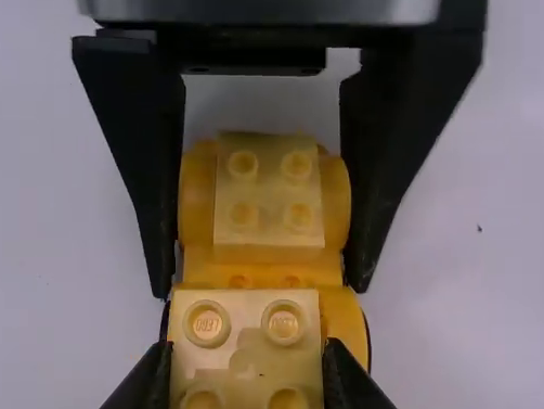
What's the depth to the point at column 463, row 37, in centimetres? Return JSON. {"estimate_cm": 10.6}
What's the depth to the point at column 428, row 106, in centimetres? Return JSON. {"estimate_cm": 11.4}
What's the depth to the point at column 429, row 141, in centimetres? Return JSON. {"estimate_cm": 11.9}
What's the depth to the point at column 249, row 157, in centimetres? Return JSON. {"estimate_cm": 13.0}
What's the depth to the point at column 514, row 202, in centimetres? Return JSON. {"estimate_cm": 18.1}
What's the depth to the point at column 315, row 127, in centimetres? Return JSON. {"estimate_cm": 18.6}
